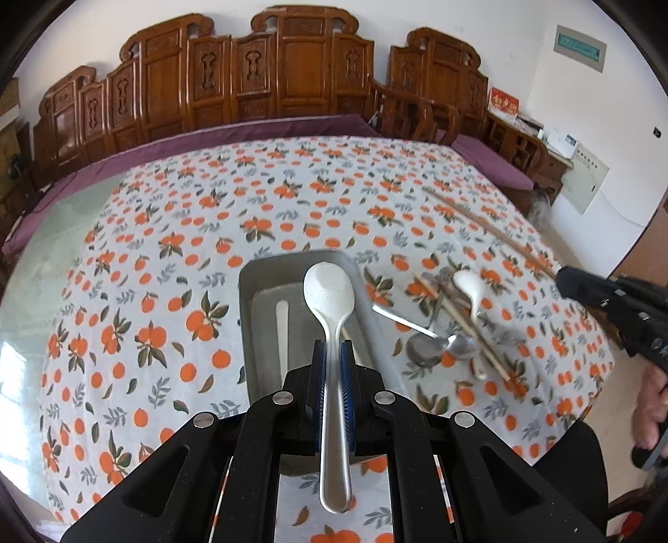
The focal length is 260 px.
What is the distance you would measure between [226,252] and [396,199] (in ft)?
1.040

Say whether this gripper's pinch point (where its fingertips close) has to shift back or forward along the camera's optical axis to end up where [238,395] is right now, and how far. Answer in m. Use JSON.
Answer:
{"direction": "forward", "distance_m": 0.094}

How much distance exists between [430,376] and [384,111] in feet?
3.650

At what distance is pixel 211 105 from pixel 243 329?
49.02 inches

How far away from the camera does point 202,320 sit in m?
0.269

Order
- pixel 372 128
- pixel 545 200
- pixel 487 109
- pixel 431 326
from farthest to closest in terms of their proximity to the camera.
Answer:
1. pixel 545 200
2. pixel 487 109
3. pixel 372 128
4. pixel 431 326

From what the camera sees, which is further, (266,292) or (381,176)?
(381,176)

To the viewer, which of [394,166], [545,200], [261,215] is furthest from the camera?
[545,200]

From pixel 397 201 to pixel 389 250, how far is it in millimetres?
138

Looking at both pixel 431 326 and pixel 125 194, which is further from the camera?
pixel 125 194

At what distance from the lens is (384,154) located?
1.927 ft

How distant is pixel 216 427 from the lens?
0.212 feet

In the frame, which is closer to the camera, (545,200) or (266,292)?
(266,292)

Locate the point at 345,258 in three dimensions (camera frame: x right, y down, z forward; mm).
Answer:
(13, -28, 280)

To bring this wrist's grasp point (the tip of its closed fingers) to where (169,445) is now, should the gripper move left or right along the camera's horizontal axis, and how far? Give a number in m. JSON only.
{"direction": "left", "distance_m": 0.048}

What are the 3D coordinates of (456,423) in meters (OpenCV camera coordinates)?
(0.038, 0.043, 0.065)

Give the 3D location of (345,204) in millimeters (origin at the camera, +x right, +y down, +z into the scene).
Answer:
(20, -137, 428)

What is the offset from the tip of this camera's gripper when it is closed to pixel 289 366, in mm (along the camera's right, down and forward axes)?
(-44, 48, 115)

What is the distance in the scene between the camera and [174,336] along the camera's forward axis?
25.2 centimetres

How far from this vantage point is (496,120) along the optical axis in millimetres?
1108

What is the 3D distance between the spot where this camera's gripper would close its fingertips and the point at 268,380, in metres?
0.135

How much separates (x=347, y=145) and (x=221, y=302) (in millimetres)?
526

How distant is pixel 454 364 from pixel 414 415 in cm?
23.2

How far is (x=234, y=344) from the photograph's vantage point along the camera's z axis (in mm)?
258

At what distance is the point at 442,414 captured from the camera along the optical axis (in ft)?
0.749

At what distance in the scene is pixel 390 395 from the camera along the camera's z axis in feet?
0.265

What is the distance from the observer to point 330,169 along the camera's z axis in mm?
504
